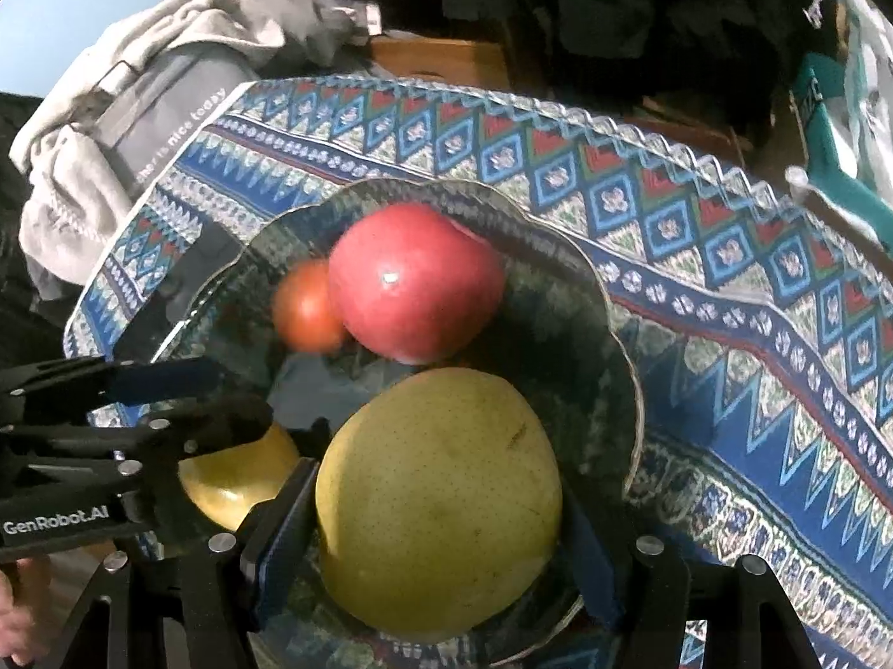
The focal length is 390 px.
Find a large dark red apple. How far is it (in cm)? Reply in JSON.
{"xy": [417, 283], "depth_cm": 14.4}
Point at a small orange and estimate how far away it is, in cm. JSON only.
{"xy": [308, 324], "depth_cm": 18.2}
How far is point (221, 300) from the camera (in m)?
0.219
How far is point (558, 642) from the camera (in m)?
0.116
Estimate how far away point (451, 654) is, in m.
0.140
